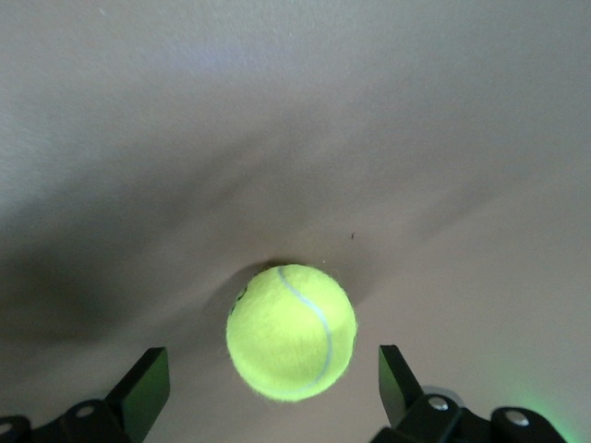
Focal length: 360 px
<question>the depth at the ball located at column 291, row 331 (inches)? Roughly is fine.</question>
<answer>About 6 in.</answer>
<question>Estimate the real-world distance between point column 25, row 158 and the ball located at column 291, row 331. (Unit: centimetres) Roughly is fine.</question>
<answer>Around 14 cm, point to point.</answer>
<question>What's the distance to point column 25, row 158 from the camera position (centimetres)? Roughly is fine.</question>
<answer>Estimated at 16 cm.</answer>
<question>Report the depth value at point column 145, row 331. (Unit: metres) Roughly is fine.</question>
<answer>Somewhere near 0.21 m.</answer>
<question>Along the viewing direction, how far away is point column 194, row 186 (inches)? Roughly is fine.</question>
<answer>It's roughly 7 in from the lens.</answer>
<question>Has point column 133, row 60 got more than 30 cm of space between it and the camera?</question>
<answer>no</answer>
